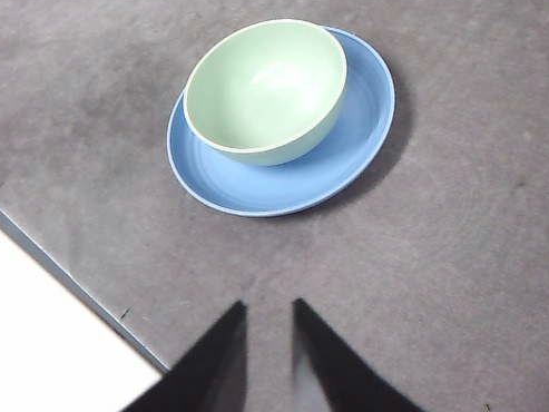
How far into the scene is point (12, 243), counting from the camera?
461 millimeters
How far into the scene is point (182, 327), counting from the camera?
378 millimeters
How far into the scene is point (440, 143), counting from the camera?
391 millimeters
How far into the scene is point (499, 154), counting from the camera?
373 millimeters
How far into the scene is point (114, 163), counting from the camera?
476 millimeters
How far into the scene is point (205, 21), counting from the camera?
538 millimeters
